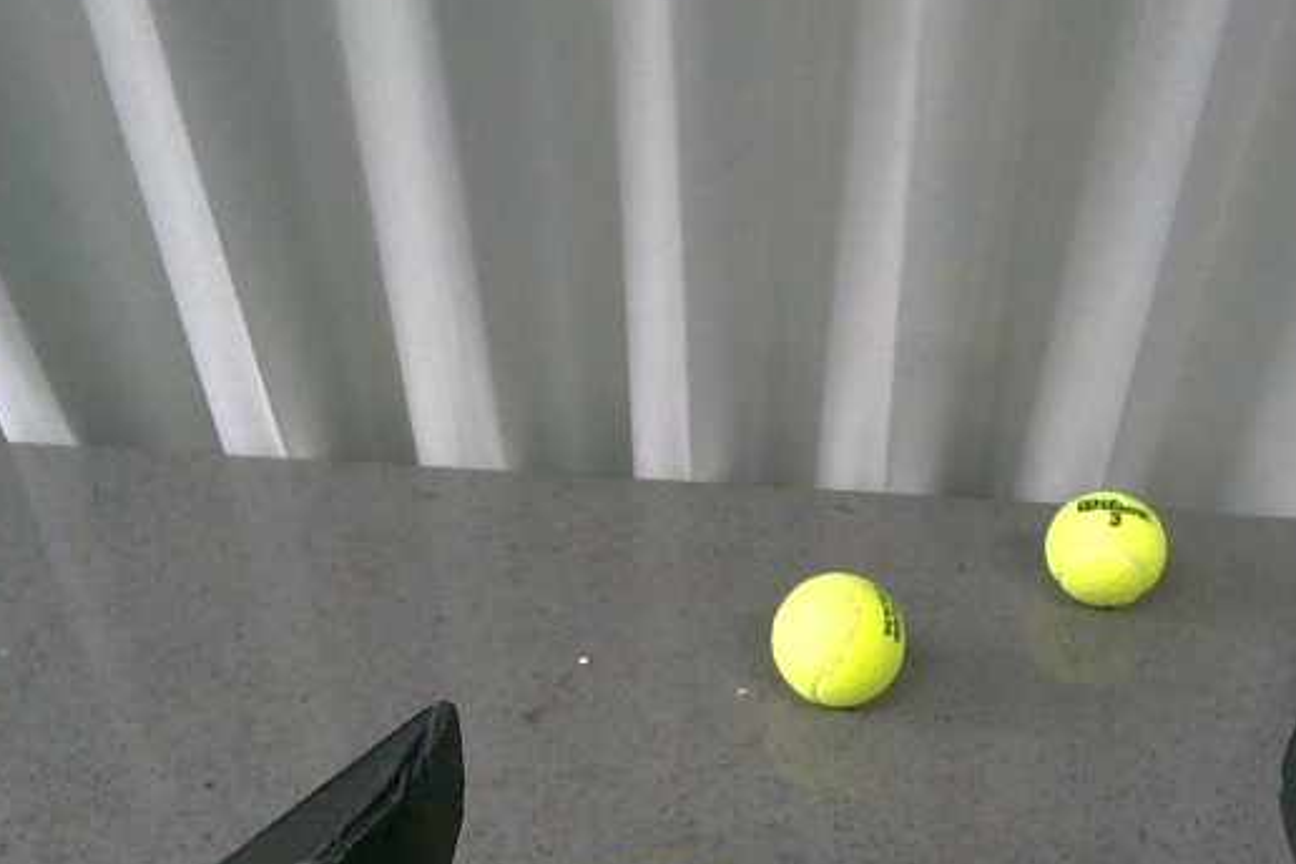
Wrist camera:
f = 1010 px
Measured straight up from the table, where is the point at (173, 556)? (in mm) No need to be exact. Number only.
0
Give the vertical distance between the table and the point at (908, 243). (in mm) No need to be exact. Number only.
184
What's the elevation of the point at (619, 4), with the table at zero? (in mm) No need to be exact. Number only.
302
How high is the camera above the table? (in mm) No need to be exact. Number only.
335
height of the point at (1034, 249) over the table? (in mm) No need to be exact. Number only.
180
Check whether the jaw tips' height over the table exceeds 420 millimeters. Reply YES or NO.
NO.
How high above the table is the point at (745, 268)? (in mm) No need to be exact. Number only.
157
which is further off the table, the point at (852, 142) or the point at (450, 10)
point at (450, 10)
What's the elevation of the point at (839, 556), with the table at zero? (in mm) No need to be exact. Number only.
0
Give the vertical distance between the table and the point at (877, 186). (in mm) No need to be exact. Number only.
215
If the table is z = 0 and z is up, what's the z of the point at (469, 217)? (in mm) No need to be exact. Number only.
180
